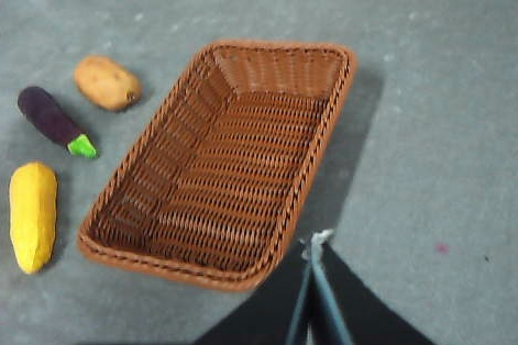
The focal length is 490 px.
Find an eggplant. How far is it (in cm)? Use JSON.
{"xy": [39, 106], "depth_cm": 61.4}
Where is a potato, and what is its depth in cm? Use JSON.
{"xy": [102, 80], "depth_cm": 60.0}
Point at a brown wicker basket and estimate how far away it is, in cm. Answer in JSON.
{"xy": [200, 204], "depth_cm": 50.5}
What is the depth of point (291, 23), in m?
0.685
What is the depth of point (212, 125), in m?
0.575
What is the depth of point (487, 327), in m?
0.384
